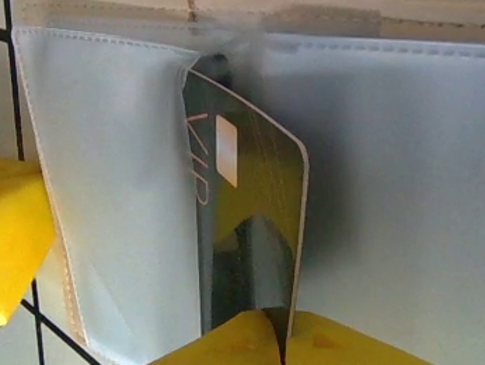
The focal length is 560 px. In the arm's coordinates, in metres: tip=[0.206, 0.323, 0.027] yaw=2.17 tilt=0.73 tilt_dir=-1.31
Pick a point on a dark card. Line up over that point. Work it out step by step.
Dark card: at (248, 205)
Going straight down, the gripper lands at: (330, 309)
Gap right in the image ≈ -0.010 m
Gap up in the image ≈ 0.020 m
Image right, in the arm's axes = (cos(yaw), sin(yaw)) = (cos(2.17), sin(2.17)) = (-0.564, 0.826)
Image up, in the arm's axes = (-sin(yaw), cos(yaw)) = (-0.826, -0.564)
Move = gap right × image right + gap up × image up = -0.010 × (-0.564, 0.826) + 0.020 × (-0.826, -0.564) = (-0.011, -0.020) m
Goal = tip + move = (0.206, 0.323) + (-0.011, -0.020) = (0.195, 0.303) m
Distance to move = √((-0.011)² + (-0.020)²) = 0.023 m
Lined up before moving (within 0.02 m)? 0.023 ≥ 0.02, so no
